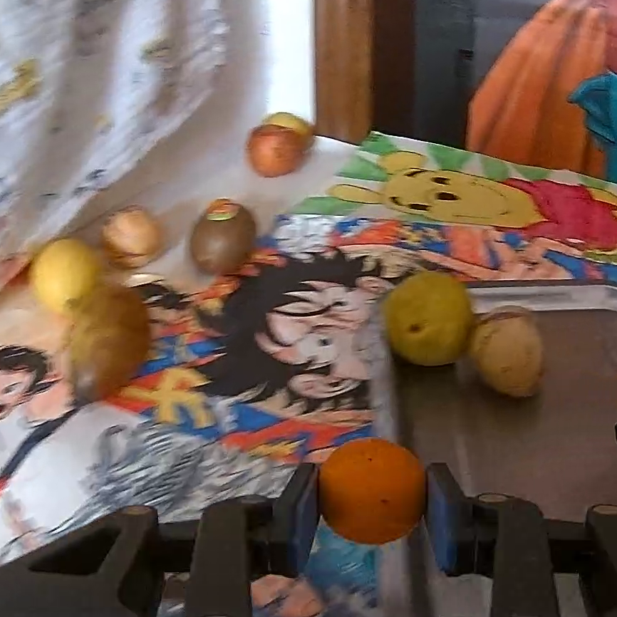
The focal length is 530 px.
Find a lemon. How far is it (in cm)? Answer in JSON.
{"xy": [428, 313], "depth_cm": 28.3}
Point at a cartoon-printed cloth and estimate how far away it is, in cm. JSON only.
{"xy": [8, 23], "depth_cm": 23.3}
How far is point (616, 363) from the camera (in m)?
0.308
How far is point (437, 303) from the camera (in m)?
0.285
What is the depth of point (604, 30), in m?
0.642
